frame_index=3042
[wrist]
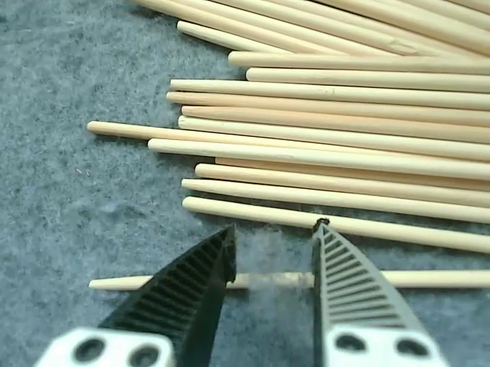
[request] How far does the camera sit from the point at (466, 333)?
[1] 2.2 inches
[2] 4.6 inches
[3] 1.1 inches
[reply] [2]
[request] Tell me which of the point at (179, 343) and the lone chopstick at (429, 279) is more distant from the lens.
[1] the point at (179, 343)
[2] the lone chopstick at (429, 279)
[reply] [2]
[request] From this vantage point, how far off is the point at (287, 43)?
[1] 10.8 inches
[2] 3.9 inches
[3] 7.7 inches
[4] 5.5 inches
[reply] [4]
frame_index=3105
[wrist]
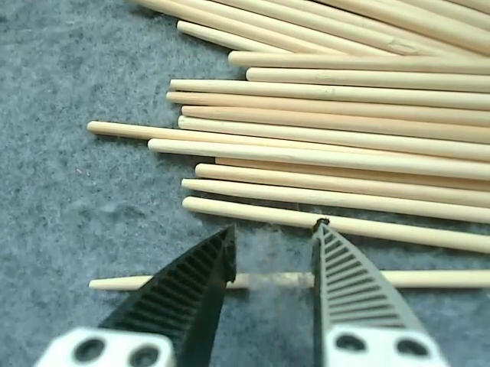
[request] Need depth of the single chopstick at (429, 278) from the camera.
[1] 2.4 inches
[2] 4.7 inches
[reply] [2]
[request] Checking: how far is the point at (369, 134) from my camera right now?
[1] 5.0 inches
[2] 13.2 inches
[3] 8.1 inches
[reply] [1]
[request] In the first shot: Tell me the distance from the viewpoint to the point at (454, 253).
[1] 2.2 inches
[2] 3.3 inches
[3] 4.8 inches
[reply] [3]
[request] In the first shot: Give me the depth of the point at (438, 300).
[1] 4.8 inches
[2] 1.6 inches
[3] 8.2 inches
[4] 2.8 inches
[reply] [1]
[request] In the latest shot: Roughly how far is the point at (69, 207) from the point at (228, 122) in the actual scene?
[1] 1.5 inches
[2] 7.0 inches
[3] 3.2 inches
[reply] [3]
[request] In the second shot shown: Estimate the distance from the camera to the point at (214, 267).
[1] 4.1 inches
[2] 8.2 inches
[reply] [1]
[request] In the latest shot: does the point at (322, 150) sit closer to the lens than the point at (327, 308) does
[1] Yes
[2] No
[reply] [2]
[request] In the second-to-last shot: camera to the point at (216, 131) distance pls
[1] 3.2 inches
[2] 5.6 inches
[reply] [2]
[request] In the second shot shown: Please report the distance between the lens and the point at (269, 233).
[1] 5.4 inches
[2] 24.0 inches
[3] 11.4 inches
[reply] [1]
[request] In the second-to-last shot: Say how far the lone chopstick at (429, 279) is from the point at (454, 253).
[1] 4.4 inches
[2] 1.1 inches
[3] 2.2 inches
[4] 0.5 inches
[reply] [4]
